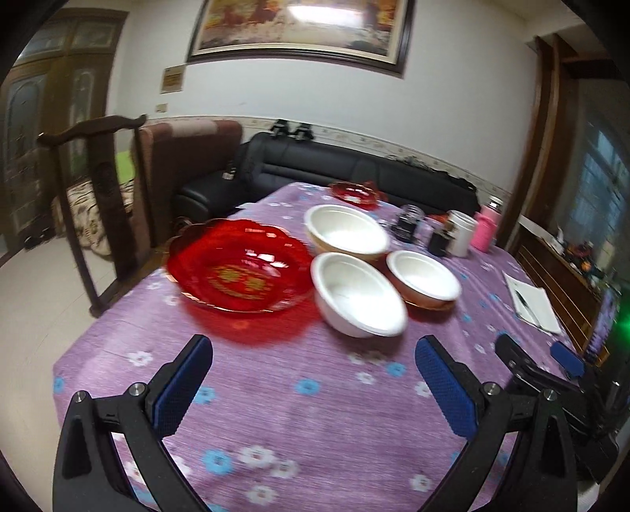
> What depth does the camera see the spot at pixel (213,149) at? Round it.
1.43 metres
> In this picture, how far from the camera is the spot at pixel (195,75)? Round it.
1.52 metres
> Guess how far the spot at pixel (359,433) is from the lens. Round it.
0.18 metres
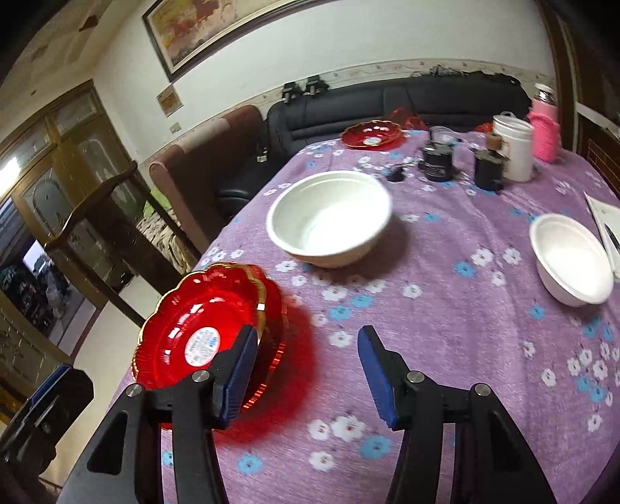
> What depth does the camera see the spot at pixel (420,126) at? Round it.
0.68 metres
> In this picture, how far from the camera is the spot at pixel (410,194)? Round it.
0.35 metres
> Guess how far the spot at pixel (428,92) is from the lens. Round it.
0.95 metres
